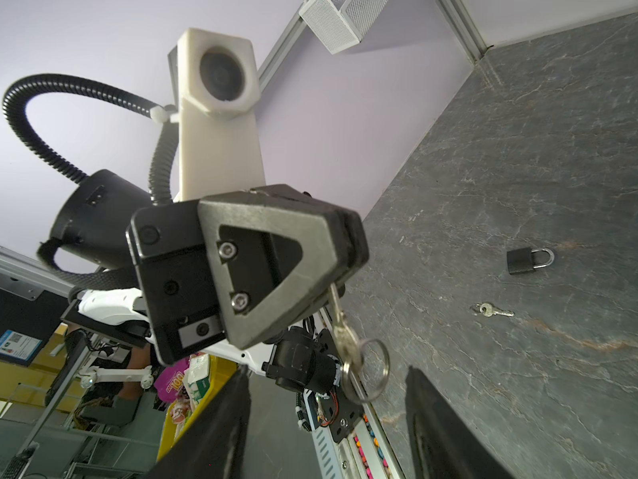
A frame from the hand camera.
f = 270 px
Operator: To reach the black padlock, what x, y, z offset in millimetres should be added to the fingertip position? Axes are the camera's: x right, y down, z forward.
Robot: (258, -16, 263)
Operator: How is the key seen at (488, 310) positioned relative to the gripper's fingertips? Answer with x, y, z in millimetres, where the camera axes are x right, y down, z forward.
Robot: (220, 51, 270)
